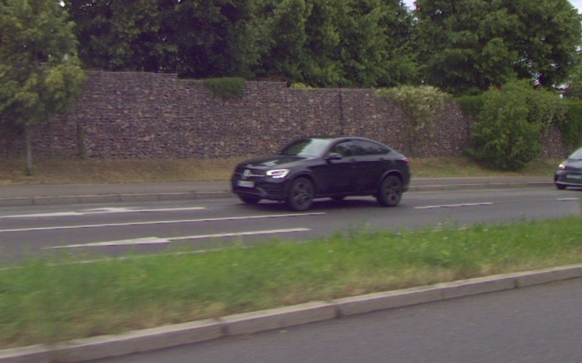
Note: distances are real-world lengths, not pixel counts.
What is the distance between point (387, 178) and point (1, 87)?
10.4 meters

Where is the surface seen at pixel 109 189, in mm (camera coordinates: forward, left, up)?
(14737, 4137, -194)

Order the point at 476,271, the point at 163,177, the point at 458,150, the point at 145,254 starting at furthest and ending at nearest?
1. the point at 458,150
2. the point at 163,177
3. the point at 476,271
4. the point at 145,254

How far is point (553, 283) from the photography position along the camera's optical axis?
25.2 ft

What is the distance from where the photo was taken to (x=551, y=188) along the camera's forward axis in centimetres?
2276

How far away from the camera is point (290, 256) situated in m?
7.33

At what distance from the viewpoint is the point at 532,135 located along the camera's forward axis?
33.1m

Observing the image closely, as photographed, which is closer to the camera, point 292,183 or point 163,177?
point 292,183

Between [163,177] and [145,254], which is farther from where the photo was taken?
[163,177]

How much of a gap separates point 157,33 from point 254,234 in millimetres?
17072

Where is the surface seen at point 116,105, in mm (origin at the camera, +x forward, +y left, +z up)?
(21351, 5789, 2436)

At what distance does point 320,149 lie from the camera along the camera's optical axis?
674 inches

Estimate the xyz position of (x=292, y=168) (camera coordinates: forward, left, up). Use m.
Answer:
(14.72, 0.01, 0.28)

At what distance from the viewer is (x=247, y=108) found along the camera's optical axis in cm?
2515

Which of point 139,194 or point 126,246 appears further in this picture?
point 139,194

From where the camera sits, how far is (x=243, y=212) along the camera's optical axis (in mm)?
13133

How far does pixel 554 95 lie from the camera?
3706 cm

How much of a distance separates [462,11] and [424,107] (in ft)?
31.3

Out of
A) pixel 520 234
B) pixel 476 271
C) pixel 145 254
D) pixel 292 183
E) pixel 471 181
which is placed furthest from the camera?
pixel 471 181

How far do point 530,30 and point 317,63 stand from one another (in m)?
13.8

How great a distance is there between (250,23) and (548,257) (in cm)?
2046

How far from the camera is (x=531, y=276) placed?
25.8ft

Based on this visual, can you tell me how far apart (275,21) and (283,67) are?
2.23 m
